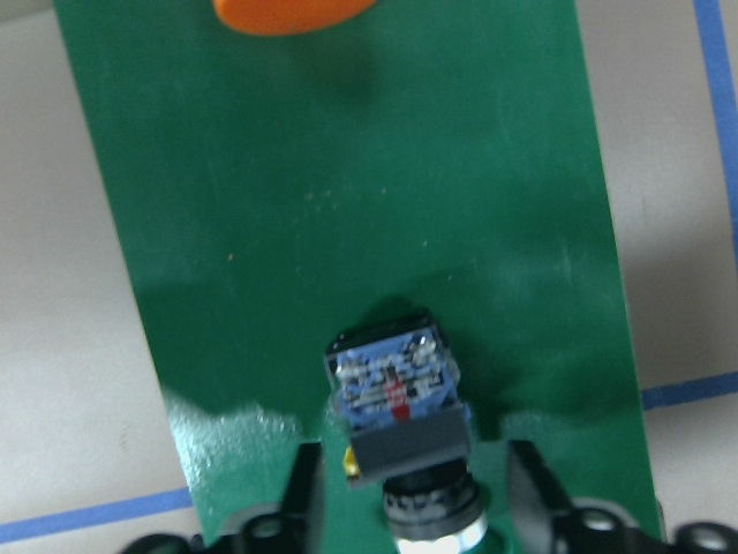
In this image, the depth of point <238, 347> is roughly 17cm.
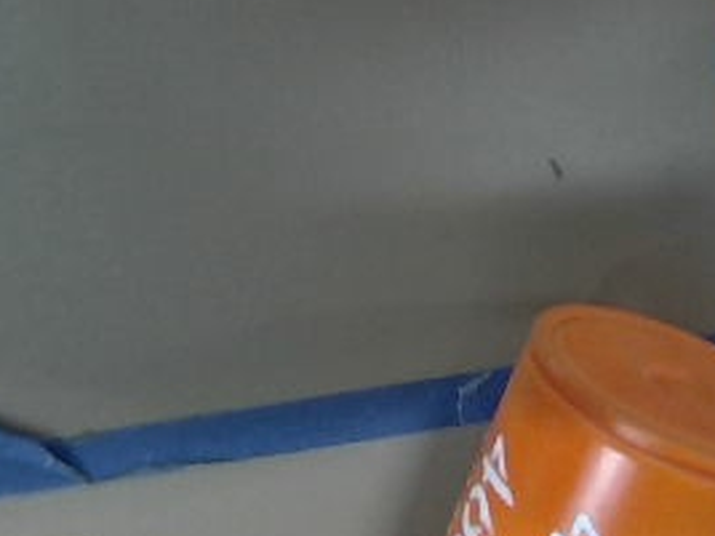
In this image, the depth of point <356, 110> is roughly 20cm.
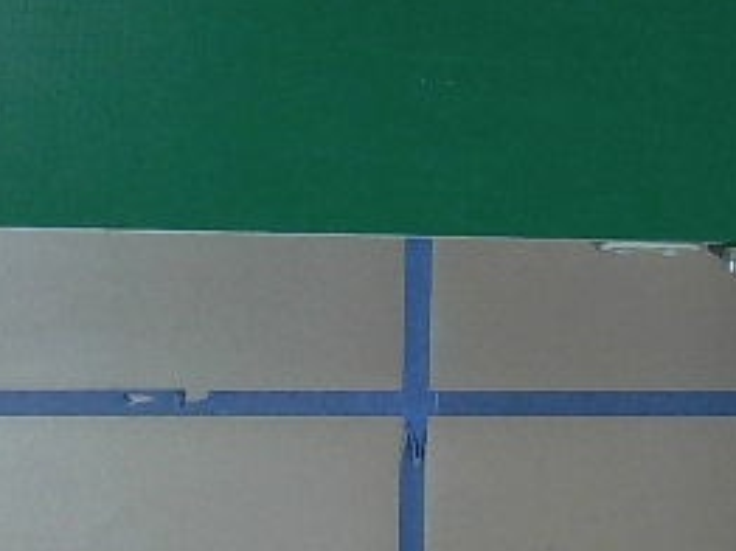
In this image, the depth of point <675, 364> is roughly 49cm.
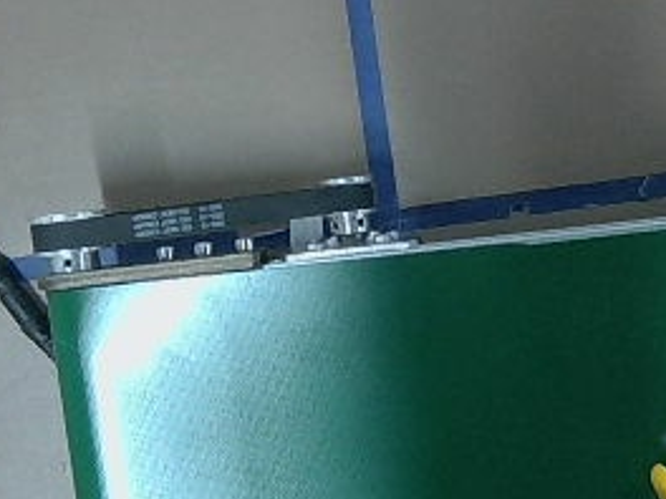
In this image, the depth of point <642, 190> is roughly 48cm.
